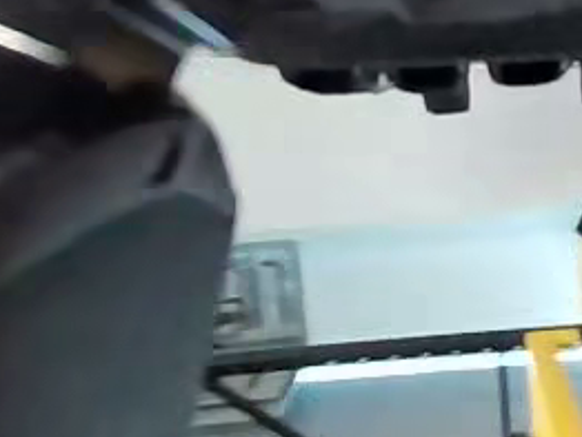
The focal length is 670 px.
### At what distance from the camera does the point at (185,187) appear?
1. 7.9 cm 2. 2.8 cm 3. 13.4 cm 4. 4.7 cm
1. 7.9 cm

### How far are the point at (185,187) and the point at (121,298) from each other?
1.4 cm

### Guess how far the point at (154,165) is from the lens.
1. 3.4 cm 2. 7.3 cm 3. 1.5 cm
2. 7.3 cm

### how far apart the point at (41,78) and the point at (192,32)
1.6 cm

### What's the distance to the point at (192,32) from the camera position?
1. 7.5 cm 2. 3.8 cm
1. 7.5 cm

